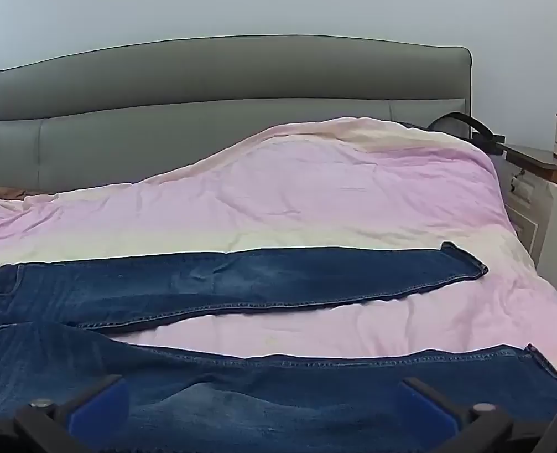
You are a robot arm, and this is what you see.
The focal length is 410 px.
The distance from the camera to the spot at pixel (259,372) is 0.50m.
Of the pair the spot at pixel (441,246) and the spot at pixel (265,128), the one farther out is the spot at pixel (265,128).
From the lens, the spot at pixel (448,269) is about 0.73m away.
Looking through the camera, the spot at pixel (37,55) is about 1.33m away.
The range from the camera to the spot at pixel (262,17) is 1.34m.
